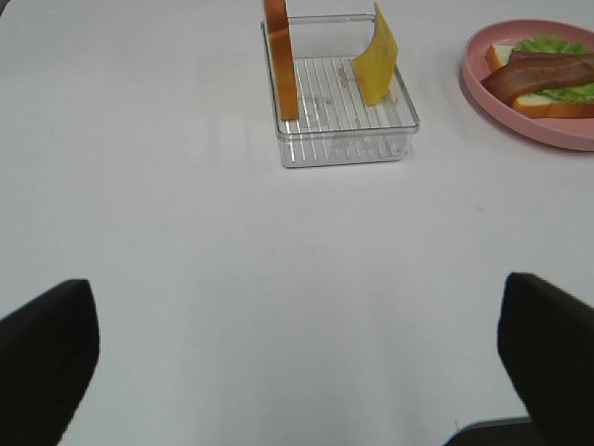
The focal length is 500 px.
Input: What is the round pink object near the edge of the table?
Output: It is a pink plate with what looks like a hot dog or sandwich on it.
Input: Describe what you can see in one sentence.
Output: A white tabletop holds a wire basket with an orange item and a yellow item in it, next to a pink plate of food, with two dark gripper fingers in the foreground.
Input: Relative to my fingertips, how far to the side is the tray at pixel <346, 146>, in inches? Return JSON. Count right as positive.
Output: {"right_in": 2.0}
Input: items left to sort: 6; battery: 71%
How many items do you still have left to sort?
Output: I have 6 items left to sort.
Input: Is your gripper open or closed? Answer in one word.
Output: Open
